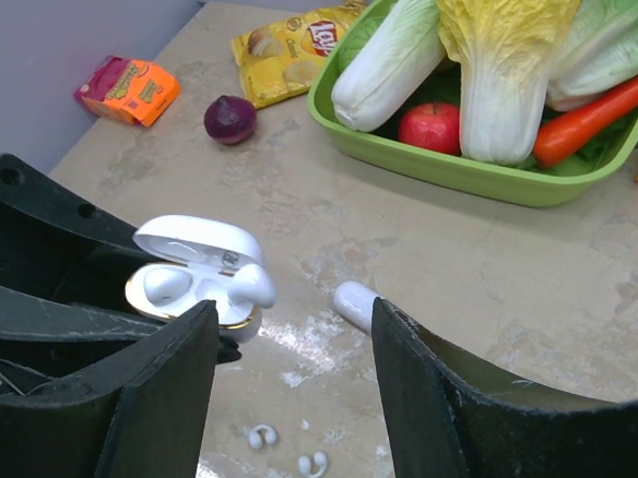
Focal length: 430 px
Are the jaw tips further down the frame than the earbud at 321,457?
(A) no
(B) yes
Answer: A
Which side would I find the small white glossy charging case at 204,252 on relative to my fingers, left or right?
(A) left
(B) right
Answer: A
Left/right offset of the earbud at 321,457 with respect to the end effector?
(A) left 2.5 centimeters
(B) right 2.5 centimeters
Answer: B
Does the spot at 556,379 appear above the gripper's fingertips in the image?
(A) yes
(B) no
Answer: B
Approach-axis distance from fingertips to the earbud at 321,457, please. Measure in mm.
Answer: 30 millimeters.
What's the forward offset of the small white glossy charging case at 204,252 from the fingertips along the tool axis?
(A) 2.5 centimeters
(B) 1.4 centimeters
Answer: A
